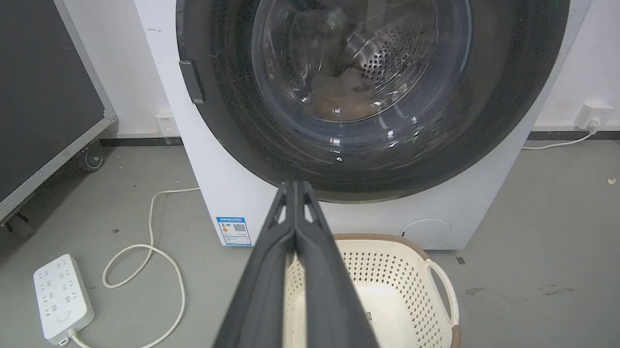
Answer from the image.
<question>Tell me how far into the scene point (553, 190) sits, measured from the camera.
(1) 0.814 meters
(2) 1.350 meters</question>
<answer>(1)</answer>
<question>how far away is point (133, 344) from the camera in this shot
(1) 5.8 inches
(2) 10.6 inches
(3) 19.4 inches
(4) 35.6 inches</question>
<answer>(3)</answer>
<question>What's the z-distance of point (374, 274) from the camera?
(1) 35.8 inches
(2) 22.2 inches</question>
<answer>(2)</answer>
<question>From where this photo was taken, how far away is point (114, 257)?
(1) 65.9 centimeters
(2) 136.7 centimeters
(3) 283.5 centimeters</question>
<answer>(1)</answer>
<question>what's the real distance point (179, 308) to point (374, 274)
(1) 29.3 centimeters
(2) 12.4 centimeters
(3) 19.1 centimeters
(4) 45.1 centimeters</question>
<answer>(4)</answer>
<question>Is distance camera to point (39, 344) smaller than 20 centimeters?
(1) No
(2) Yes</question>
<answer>(1)</answer>
